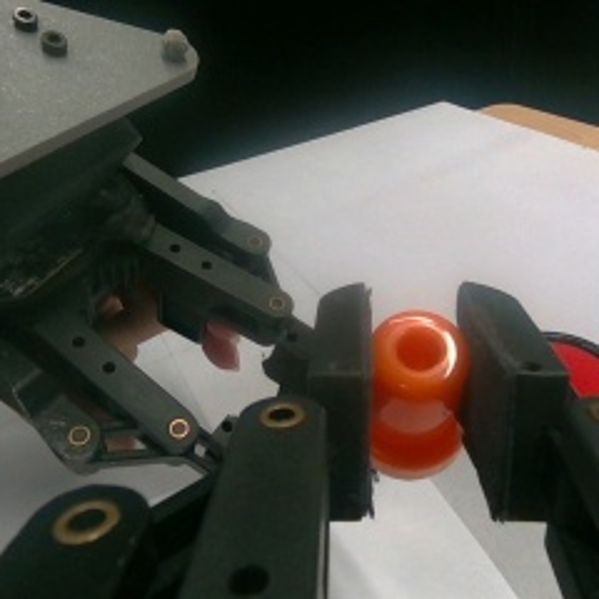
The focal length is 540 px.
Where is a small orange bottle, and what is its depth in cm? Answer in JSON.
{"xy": [418, 385], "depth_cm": 9.1}
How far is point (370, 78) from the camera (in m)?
0.809
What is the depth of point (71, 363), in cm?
12.9
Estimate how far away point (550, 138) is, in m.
0.502
